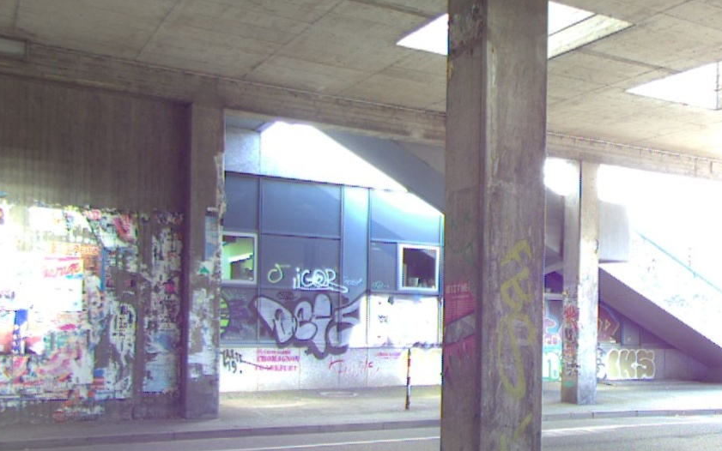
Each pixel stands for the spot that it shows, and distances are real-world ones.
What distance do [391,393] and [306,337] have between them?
2391 millimetres

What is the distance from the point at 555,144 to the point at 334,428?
6.96 metres

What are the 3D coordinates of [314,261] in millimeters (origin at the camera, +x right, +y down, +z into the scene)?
(-897, 721, 17392)

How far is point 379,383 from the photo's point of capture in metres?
17.1

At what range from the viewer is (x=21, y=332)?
11946mm

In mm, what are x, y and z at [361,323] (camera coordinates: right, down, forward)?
(24, 1973, 17651)

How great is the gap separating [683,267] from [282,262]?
10943 millimetres

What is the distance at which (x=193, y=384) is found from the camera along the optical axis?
12.6m

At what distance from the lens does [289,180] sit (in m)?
17.3

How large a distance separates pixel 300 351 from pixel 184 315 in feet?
15.8

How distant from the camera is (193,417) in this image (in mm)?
12099

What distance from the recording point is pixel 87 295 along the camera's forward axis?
12326 millimetres

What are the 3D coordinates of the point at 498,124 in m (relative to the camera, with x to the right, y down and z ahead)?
(0.86, -0.60, 5.30)

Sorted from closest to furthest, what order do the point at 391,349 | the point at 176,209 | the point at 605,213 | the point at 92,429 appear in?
1. the point at 92,429
2. the point at 176,209
3. the point at 605,213
4. the point at 391,349

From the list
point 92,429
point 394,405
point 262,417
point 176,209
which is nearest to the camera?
point 92,429

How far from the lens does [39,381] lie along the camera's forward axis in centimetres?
1198

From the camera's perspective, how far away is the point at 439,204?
5.57 metres

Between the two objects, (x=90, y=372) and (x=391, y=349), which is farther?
(x=391, y=349)

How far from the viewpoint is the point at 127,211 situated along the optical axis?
1262 centimetres

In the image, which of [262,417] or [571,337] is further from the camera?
[571,337]

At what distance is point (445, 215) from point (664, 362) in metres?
17.4

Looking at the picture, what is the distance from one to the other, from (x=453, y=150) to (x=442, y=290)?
86cm

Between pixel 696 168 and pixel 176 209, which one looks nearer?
pixel 176 209
